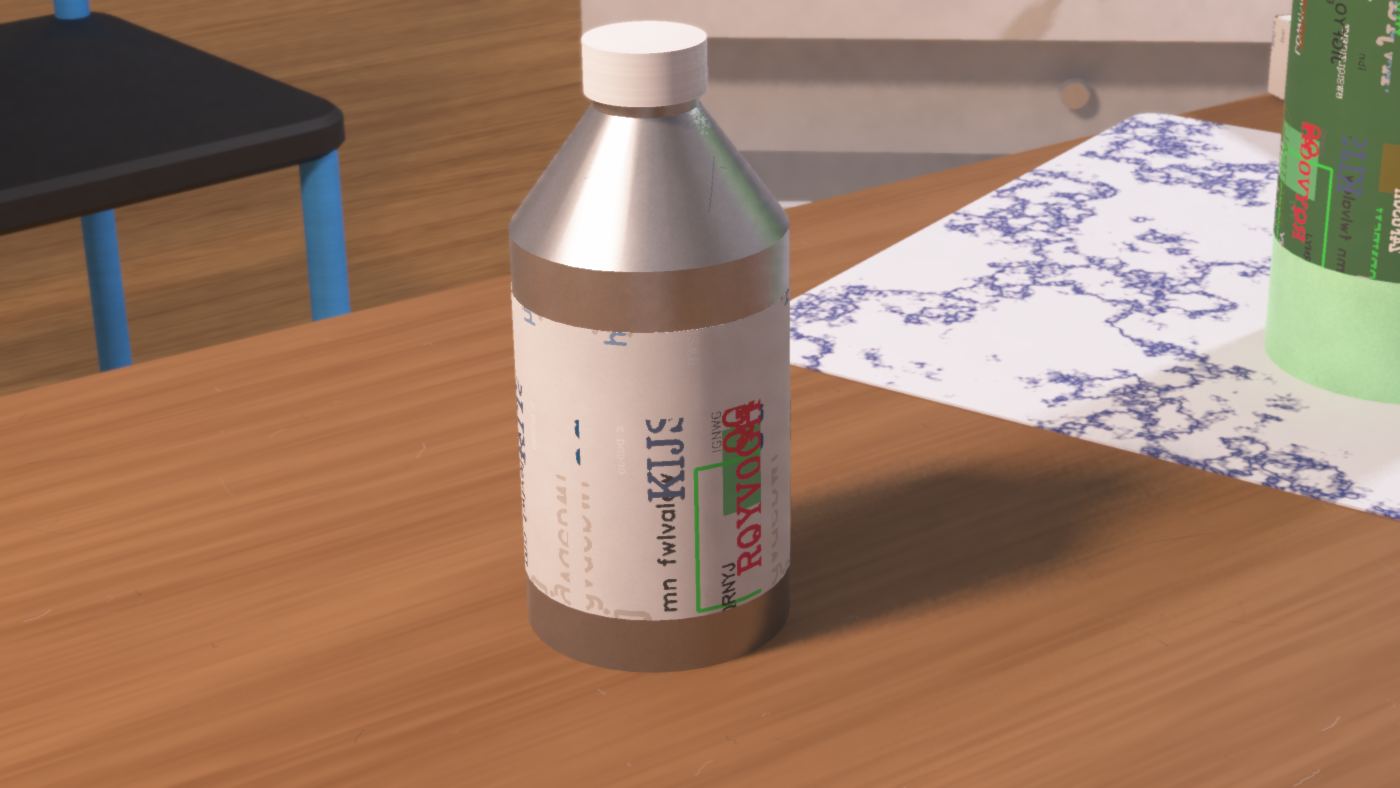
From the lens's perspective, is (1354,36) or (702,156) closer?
(702,156)

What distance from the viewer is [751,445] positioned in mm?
584

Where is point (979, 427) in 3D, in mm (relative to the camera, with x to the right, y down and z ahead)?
(86, 10, 733)

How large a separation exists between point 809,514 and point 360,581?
129mm

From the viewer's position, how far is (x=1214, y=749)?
56.1 cm

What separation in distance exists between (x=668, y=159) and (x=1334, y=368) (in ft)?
0.93

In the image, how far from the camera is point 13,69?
1.80 m

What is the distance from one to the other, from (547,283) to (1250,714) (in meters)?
0.20

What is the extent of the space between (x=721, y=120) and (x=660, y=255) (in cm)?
162.2

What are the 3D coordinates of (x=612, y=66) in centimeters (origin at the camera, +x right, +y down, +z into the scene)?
(-2.1, -7.7, 55.8)

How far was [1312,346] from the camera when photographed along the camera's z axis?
2.468 ft

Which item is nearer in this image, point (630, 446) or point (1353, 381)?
point (630, 446)

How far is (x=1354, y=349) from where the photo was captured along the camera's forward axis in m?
0.74

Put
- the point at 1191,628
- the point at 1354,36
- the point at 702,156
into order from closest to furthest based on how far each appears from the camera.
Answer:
the point at 702,156 → the point at 1191,628 → the point at 1354,36

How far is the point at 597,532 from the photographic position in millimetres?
585

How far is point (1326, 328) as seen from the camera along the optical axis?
0.75m

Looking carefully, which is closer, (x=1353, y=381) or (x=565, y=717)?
(x=565, y=717)

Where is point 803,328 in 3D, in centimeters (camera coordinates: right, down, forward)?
(3.5, -2.2, 80.8)

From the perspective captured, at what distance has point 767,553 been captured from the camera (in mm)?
601

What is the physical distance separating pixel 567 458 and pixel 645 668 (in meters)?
0.06

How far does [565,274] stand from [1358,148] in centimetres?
28.3

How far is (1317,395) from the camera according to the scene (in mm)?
749

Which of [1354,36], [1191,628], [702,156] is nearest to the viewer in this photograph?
[702,156]
